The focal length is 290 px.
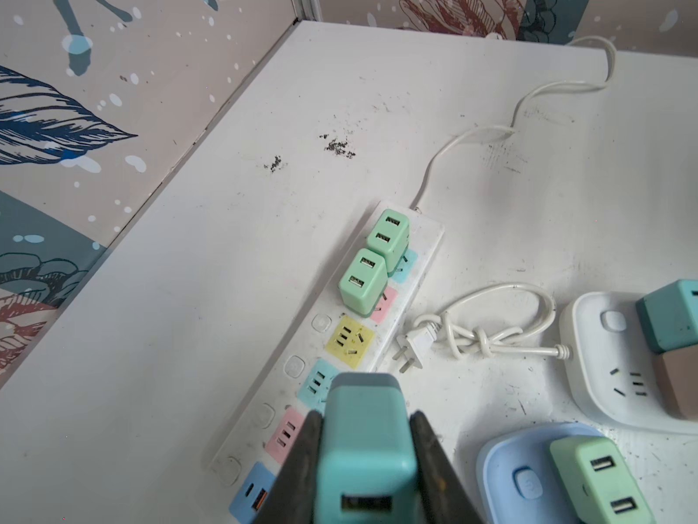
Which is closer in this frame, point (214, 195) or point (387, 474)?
point (387, 474)

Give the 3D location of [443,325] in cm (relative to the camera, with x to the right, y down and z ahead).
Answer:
(8.4, 5.2, 25.5)

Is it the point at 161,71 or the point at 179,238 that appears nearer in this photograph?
the point at 179,238

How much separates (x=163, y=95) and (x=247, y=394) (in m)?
0.419

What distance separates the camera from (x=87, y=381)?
327 mm

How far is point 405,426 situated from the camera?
0.081m

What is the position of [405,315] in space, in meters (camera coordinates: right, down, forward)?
(0.057, 0.049, 0.290)

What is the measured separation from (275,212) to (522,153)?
0.320 metres

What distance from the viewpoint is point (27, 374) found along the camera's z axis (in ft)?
1.128

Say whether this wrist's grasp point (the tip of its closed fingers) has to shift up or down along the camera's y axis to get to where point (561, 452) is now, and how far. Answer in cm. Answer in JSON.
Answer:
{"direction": "down", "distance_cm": 6.3}

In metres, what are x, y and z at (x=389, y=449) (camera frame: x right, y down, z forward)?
(0.010, 0.042, 0.071)

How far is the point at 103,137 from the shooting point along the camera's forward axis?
0.397m

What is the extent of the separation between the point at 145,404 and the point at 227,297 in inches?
4.69

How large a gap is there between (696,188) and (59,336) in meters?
0.724

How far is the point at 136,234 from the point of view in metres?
0.407

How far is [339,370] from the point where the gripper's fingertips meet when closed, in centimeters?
16.3

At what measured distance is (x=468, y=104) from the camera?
0.405 meters

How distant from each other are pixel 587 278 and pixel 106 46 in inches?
23.73

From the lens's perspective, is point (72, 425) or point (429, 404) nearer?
point (429, 404)

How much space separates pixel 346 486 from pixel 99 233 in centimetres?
49.7

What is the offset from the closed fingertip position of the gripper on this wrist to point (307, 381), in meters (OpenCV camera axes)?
(-0.039, 0.046, 0.160)

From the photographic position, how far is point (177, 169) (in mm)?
479

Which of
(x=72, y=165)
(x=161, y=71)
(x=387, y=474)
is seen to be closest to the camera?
(x=387, y=474)

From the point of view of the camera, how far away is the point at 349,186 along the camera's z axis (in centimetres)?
37.9

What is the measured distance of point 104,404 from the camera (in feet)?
1.026

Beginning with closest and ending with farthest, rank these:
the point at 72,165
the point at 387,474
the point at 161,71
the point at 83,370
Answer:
the point at 387,474, the point at 83,370, the point at 72,165, the point at 161,71

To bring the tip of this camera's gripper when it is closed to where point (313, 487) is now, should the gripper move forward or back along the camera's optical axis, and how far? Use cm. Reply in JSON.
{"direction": "back", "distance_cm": 2.3}
